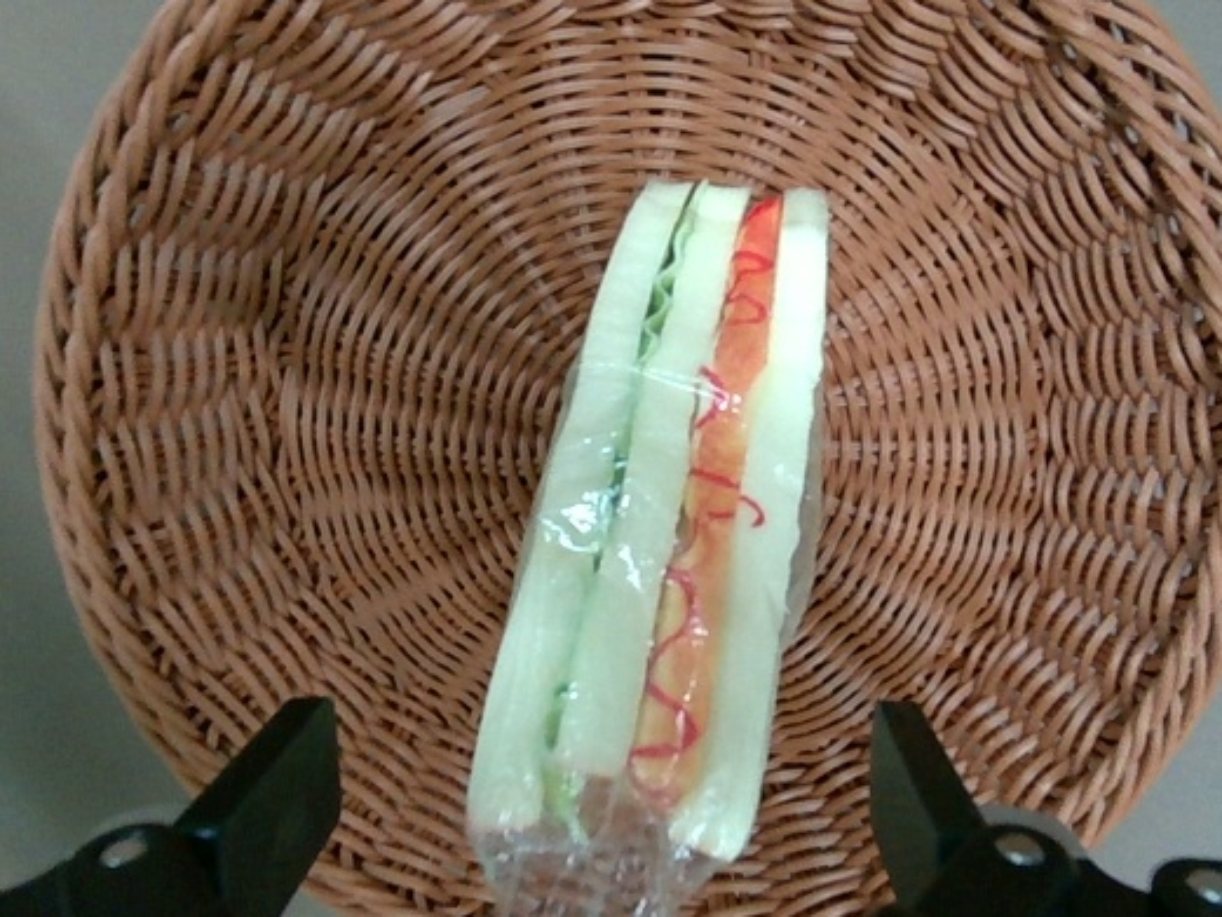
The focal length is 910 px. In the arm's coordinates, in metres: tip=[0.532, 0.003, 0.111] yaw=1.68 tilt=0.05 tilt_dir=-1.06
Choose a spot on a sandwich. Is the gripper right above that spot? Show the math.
Sandwich: pixel (662, 552)
Spot straight below the gripper: (612, 713)
Gap right in the picture ≈ 0.009 m
Gap up in the picture ≈ 0.027 m
Picture right, in the arm's axes = (cos(yaw), sin(yaw)) = (cos(1.68), sin(1.68)) = (-0.109, 0.994)
Picture up, in the arm's axes = (-sin(yaw), cos(yaw)) = (-0.994, -0.109)
Move = gap right × picture right + gap up × picture up = 0.009 × (-0.109, 0.994) + 0.027 × (-0.994, -0.109) = (-0.028, 0.006) m
Target = tip + move = (0.532, 0.003) + (-0.028, 0.006) = (0.504, 0.009) m
Length of the move = √((-0.028)² + 0.006²) = 0.029 m
Lined up (within 0.02 m)? 0.029 ≥ 0.02, so no
